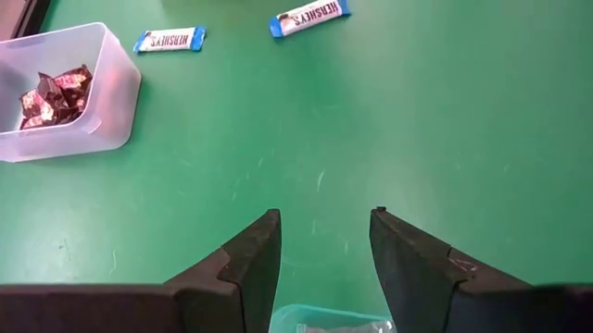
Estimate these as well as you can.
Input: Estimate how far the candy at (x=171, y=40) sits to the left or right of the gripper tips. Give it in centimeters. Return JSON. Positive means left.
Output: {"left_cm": 16.8}
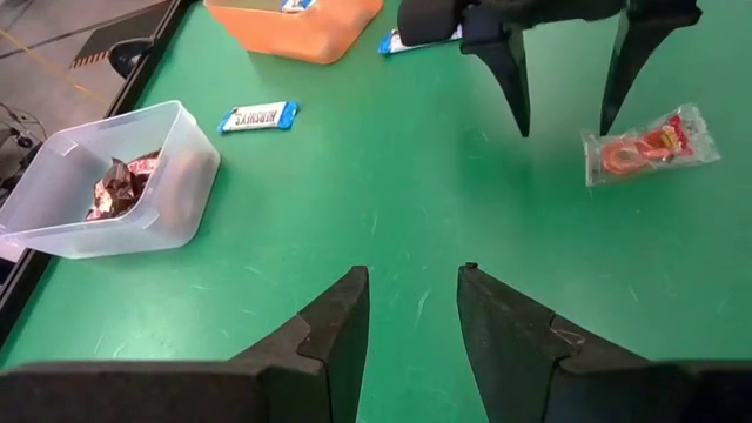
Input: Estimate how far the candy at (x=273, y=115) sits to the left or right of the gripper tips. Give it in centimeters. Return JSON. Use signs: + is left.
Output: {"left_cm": 11.8}
